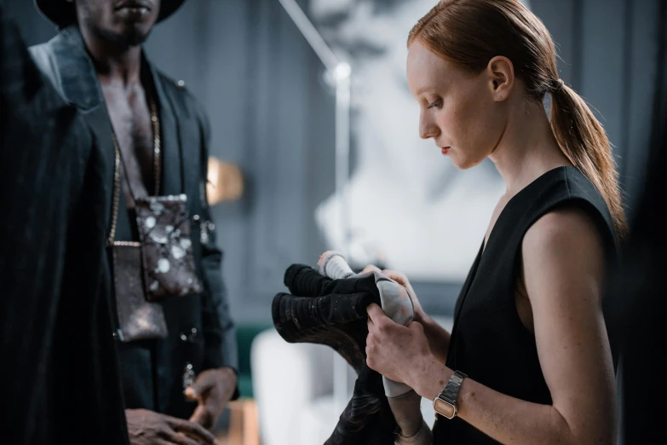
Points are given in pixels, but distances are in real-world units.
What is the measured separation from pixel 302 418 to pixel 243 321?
853mm

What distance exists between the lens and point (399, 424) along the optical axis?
2.76 feet

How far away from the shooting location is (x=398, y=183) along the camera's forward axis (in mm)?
3350

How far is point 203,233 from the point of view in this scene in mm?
1573

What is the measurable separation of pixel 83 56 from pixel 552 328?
117cm

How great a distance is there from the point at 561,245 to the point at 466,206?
8.17 feet

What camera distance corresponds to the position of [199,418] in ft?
4.79

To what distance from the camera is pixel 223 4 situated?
11.7 feet

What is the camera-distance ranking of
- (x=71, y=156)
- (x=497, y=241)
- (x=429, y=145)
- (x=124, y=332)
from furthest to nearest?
1. (x=429, y=145)
2. (x=124, y=332)
3. (x=497, y=241)
4. (x=71, y=156)

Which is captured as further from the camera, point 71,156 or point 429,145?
point 429,145

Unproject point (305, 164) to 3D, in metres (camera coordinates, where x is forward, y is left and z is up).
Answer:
(3.57, 0.16, 0.33)

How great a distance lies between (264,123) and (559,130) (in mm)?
2853

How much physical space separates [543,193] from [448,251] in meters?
2.47

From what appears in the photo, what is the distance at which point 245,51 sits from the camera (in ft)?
11.8

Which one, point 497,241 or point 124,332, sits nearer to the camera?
point 497,241

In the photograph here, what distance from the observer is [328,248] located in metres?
3.57

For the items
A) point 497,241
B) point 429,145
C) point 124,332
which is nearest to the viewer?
point 497,241

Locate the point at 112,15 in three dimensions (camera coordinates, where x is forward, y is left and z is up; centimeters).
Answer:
(142, 50, 47)

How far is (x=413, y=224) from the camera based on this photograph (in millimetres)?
3295

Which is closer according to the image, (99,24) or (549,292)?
(549,292)

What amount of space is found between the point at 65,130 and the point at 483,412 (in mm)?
559

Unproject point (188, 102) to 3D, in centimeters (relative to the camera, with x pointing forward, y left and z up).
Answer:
(164, 38, 31)

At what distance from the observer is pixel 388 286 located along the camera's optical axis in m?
0.83
